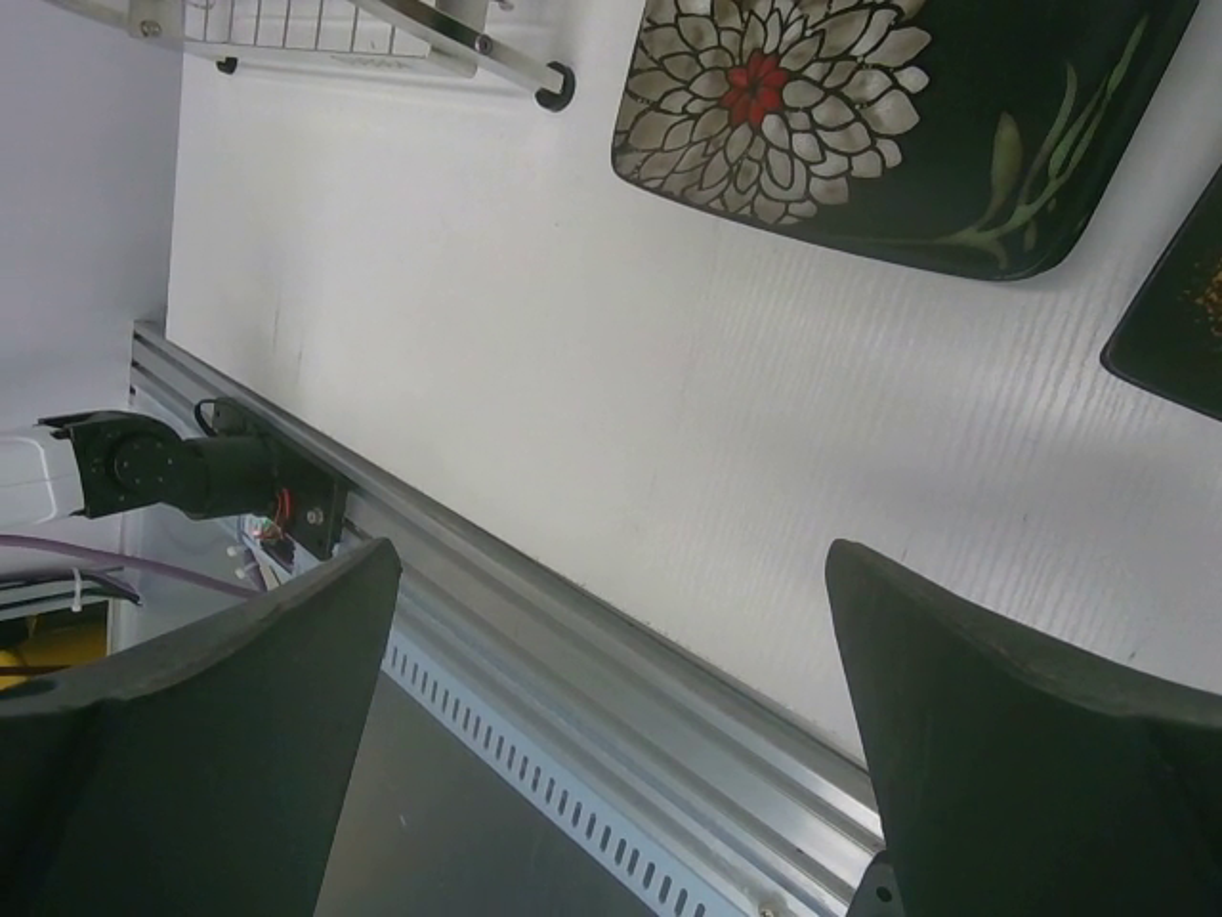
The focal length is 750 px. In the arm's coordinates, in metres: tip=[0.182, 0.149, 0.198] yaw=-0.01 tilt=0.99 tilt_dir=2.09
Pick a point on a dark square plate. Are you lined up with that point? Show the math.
Dark square plate: pixel (936, 134)
Where the gripper would land if lowered straight down: (898, 482)
Error right in the picture ≈ 0.018 m
Error up in the picture ≈ 0.128 m
Picture right, in the arm's axes = (cos(yaw), sin(yaw)) = (cos(-0.01), sin(-0.01)) = (1.000, -0.010)
Picture up, in the arm's axes = (-sin(yaw), cos(yaw)) = (0.010, 1.000)
Move = error right · picture right + error up · picture up = 0.018 · (1.000, -0.010) + 0.128 · (0.010, 1.000) = (0.019, 0.128) m
Target = tip + move = (0.182, 0.149) + (0.019, 0.128) = (0.201, 0.277) m
Length of the move = √(0.019² + 0.128²) = 0.129 m
Lined up (within 0.02 m)? 0.129 ≥ 0.02, so no
